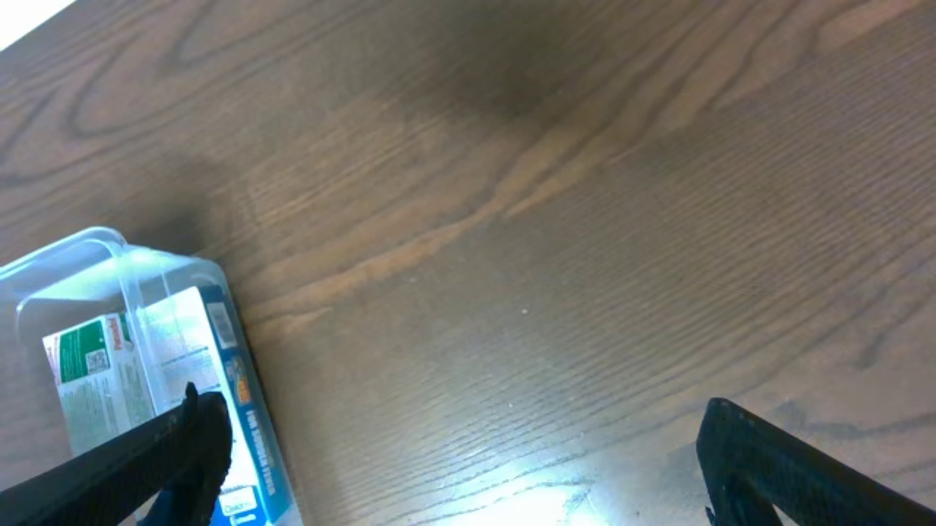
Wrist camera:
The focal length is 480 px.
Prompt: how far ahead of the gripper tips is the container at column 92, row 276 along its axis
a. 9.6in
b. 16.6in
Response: a.

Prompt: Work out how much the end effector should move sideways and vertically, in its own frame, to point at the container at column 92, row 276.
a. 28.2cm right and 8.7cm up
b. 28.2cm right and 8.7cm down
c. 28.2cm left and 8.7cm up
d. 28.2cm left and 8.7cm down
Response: d.

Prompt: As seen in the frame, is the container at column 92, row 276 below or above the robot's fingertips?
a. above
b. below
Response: a.

